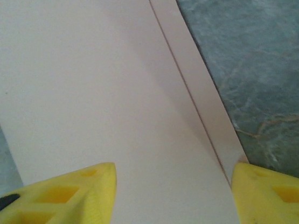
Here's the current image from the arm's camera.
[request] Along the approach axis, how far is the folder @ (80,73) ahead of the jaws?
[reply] 6.4 cm forward.
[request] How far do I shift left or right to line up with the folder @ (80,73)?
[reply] Approximately 6.3 cm left.
